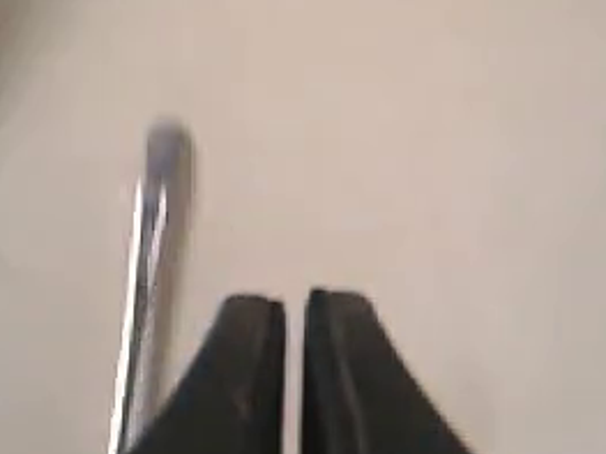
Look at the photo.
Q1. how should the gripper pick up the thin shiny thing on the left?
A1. line the jaws up across its narrow width and close them gently around the middle of it.

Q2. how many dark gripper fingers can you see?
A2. there are two dark gripper fingers.

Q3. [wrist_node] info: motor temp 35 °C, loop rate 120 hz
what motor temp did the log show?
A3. 35 °c

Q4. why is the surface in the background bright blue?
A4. it isn't blue, it's a pale beige or off-white colour.

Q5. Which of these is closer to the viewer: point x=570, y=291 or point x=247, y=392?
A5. The closer one is point x=247, y=392.

